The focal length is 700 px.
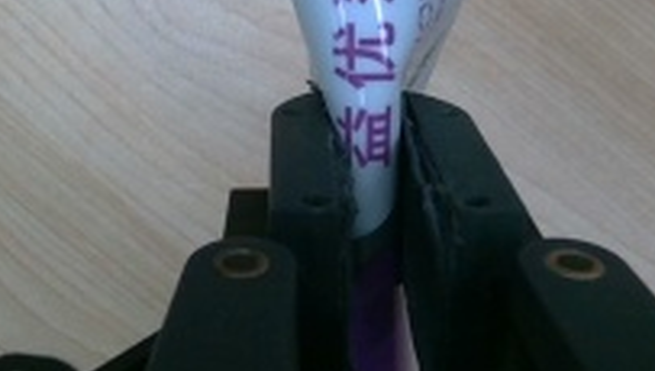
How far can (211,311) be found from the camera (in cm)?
6.5

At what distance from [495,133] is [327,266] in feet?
0.45

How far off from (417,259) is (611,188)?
5.45 inches

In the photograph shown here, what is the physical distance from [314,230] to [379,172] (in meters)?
0.02

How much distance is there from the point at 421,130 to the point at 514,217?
20 mm

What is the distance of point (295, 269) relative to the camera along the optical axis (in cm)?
7.2

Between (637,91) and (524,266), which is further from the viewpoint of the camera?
(637,91)

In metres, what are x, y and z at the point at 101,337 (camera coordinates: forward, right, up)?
(0.192, -0.061, -0.040)

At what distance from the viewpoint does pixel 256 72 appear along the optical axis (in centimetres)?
20.1

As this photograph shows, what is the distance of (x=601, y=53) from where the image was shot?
20.8 cm

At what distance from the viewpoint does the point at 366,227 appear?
0.09m

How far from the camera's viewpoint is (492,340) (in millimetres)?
80

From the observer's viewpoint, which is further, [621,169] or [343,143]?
[621,169]

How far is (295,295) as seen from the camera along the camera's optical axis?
0.07 meters

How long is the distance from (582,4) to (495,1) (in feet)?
0.09

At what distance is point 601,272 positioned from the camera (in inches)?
2.82

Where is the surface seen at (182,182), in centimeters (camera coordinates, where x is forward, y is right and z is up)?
(19.7, -4.1, 0.1)

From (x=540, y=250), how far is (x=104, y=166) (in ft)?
0.48

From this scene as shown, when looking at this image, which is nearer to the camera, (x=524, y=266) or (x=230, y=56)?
(x=524, y=266)

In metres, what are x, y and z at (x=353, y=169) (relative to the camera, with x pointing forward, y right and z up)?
(0.091, 0.003, 0.002)

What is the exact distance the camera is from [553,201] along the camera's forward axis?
0.20m
